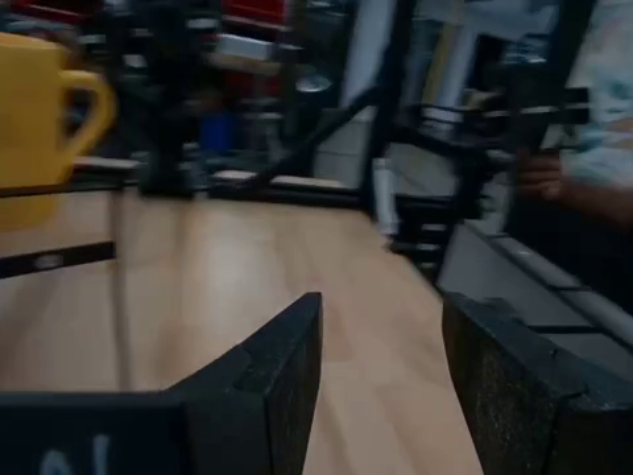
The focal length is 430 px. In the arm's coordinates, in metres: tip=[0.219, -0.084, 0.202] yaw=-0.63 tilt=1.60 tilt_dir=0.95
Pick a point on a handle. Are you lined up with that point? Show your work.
Handle: pixel (77, 79)
Spot straight below the gripper: below the image
Gap right in the image ≈ -0.188 m
Gap up in the image ≈ 0.177 m
Image right, in the arm's axes = (cos(yaw), sin(yaw)) = (cos(-0.63), sin(-0.63)) = (0.808, -0.589)
Image up, in the arm's axes = (-sin(yaw), cos(yaw)) = (0.589, 0.808)
Move = gap right × image right + gap up × image up = -0.188 × (0.808, -0.589) + 0.177 × (0.589, 0.808) = (-0.048, 0.254) m
Target = tip + move = (0.219, -0.084) + (-0.048, 0.254) = (0.171, 0.170) m
Distance to move = √((-0.048)² + 0.254²) = 0.258 m
Lined up (within 0.02 m)? 0.258 ≥ 0.02, so no
